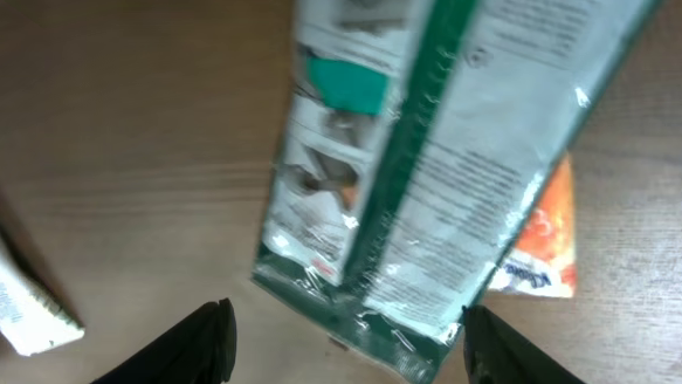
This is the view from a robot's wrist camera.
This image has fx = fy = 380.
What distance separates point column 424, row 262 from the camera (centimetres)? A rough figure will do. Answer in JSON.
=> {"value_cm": 20}
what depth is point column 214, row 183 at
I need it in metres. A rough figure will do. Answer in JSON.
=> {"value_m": 0.26}
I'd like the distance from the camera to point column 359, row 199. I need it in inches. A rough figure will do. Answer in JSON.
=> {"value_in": 8}
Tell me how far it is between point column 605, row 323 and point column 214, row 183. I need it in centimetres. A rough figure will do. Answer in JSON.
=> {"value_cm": 25}
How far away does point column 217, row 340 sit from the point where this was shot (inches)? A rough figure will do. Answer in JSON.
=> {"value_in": 4}
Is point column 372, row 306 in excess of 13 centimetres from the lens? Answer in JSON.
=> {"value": true}
